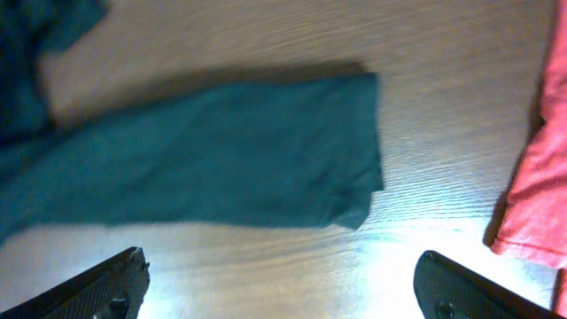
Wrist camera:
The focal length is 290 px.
Please estimate how far the cloth at (530, 239) lies ahead of the gripper tips along its pointing axis. Answer in cm. Answer in JSON.
Answer:
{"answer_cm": 13.0}
Sideways move to line up with the cloth at (530, 239), please. Answer in cm. Answer in JSON. Positive means left.
Answer:
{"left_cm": -22.1}
